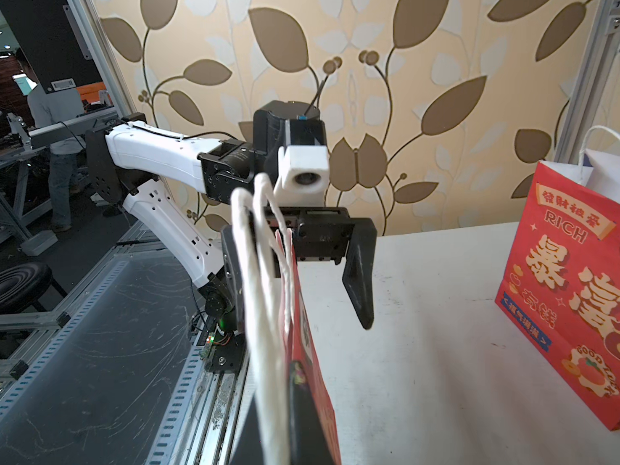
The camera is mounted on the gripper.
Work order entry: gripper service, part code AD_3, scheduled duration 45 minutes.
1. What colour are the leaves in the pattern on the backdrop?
The prominent leaves on the backdrop are brown.
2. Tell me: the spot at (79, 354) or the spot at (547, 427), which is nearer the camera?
The spot at (547, 427).
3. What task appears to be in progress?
Robotic handling of paper bags
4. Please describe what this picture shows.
A white and black robotic arm stands over a white work surface beside red paper bags, with a leaf-patterned backdrop behind it and a person visible in the background at the left.
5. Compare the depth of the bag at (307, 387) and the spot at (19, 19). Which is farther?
The spot at (19, 19).
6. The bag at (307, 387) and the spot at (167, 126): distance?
80 centimetres.
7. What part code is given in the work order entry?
The part code given is AD_3.
